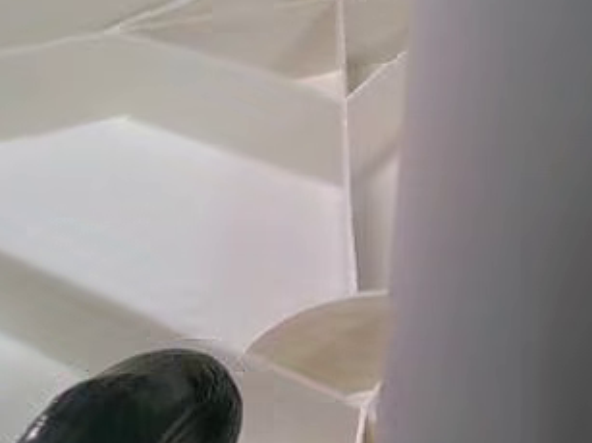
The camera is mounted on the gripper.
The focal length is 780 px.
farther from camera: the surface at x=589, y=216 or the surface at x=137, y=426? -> The surface at x=137, y=426.
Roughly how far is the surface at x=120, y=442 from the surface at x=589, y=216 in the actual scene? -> About 4.5 centimeters.
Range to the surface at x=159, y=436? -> About 7.4 centimeters.
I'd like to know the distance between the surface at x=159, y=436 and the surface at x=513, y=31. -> About 4.9 centimeters.
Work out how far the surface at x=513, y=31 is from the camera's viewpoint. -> About 4.6 centimeters.
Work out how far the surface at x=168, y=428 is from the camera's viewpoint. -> About 7.6 centimeters.
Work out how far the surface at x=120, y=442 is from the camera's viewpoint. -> About 7.0 centimeters.
